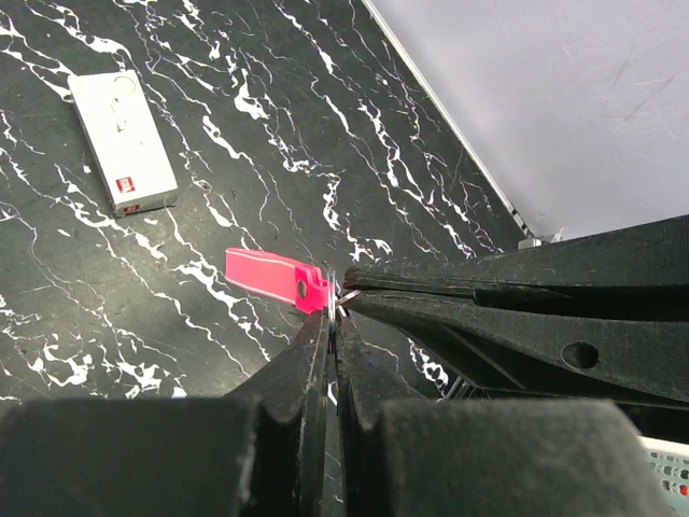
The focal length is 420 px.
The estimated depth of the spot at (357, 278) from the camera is 16 cm.
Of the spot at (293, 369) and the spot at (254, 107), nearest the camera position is the spot at (293, 369).
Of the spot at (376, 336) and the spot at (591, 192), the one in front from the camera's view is the spot at (376, 336).
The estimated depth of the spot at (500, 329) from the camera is 14 cm.
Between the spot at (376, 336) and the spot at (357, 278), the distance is 34 cm.
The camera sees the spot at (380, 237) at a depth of 51 cm.
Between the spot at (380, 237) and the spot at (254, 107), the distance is 20 cm.
